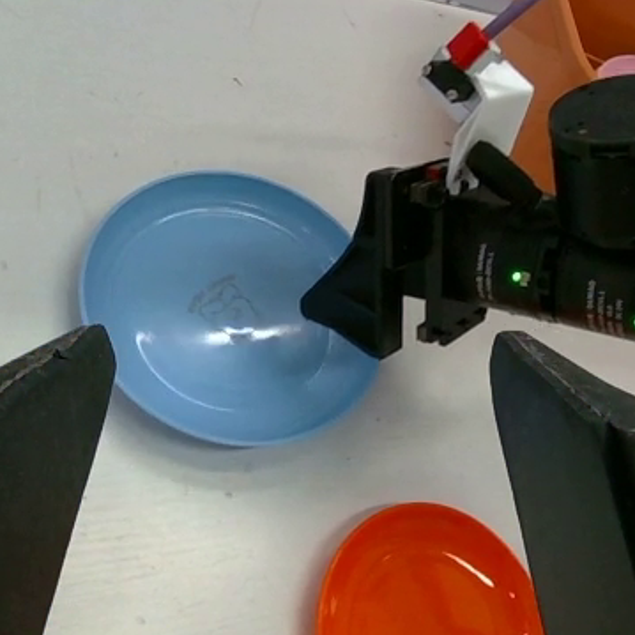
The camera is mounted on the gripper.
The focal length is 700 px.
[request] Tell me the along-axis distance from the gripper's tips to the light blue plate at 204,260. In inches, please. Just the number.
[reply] 8.8
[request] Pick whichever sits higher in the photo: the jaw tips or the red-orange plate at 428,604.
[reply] the jaw tips
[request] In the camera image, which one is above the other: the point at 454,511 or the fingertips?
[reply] the fingertips
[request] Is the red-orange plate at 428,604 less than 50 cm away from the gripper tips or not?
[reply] yes
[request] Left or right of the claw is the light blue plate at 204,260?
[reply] left
